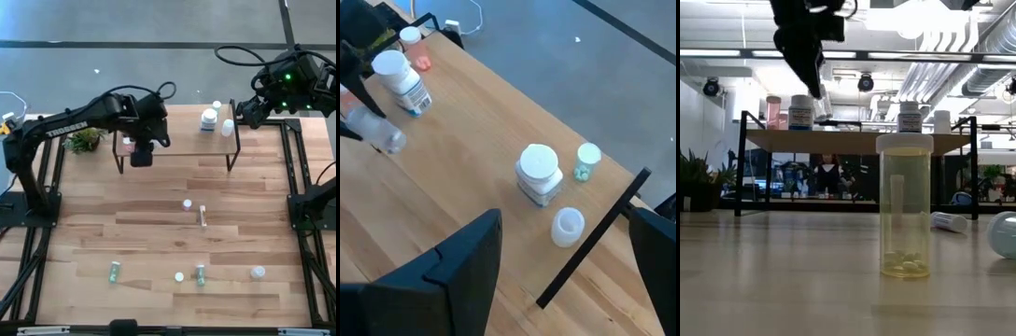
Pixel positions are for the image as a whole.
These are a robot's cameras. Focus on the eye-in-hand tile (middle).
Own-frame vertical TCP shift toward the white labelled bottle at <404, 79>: up
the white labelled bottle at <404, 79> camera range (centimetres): 37.0
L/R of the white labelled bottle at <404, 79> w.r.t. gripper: left
